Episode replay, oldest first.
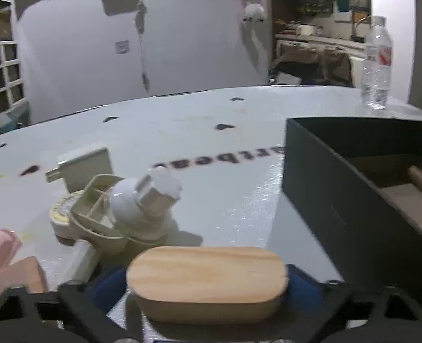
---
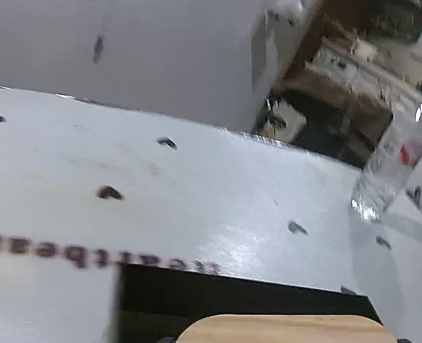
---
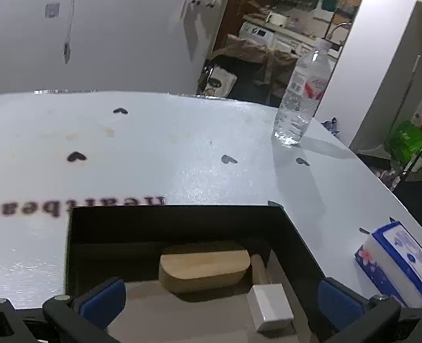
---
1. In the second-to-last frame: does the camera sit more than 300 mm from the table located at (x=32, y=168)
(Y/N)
Y
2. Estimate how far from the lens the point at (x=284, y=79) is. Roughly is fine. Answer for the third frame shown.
Roughly 1257 mm.
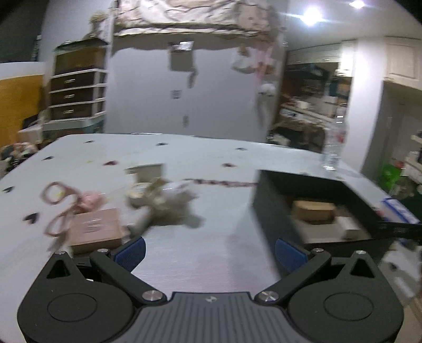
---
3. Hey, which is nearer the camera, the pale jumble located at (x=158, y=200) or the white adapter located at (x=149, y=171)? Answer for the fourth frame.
I'd say the pale jumble.
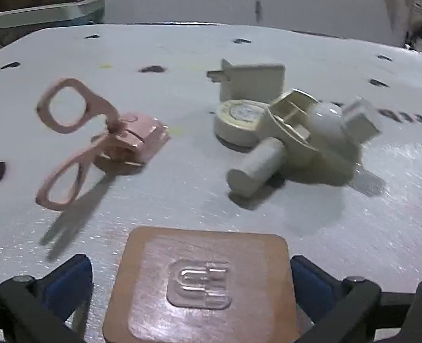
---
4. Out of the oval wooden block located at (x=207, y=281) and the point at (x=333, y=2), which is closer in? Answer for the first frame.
Should be the oval wooden block located at (x=207, y=281).
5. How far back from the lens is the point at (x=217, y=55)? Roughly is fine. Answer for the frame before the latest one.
1004 mm, roughly.
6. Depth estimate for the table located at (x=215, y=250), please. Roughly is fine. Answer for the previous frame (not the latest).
I'd estimate 239 mm.
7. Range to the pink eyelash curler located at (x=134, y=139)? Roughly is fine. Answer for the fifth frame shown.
231 mm, roughly.
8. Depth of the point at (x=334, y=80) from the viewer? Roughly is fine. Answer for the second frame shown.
Its depth is about 1183 mm.
